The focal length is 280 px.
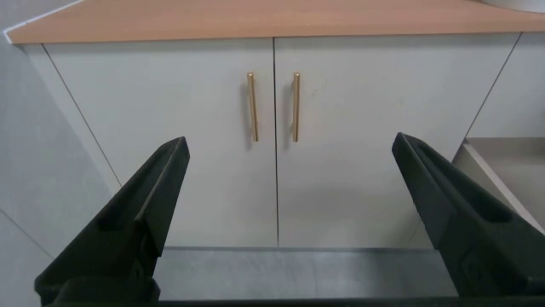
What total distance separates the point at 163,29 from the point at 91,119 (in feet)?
0.82

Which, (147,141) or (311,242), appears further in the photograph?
(311,242)

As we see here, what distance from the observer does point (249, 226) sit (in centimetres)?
78.0

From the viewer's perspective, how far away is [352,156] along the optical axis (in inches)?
23.94

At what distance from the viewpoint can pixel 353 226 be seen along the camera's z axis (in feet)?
2.57

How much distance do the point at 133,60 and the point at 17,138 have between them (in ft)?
0.73

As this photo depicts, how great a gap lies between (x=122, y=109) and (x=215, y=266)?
0.59 meters

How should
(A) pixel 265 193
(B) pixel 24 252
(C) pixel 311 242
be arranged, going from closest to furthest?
(B) pixel 24 252 → (A) pixel 265 193 → (C) pixel 311 242

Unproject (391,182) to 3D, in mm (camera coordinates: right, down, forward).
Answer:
(288, 65, 666)

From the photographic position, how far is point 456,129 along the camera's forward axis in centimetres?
55.8

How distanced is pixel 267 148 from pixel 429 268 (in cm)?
71.1

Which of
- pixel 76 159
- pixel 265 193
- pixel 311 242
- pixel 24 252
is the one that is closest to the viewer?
pixel 24 252

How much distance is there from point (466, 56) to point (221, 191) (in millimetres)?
555

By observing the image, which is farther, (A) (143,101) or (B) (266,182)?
(B) (266,182)

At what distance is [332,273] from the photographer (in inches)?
34.85

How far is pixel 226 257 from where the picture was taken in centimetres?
92.8

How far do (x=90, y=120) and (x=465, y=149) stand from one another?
77.7 cm

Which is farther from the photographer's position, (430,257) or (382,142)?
(430,257)

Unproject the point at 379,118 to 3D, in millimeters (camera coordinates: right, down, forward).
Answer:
(210, -72, 541)

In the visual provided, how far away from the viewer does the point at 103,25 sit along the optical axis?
1.411 ft

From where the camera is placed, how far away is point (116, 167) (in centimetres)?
62.5

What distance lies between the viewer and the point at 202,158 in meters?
0.61

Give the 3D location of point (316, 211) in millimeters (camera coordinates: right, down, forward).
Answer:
(120, 148, 739)
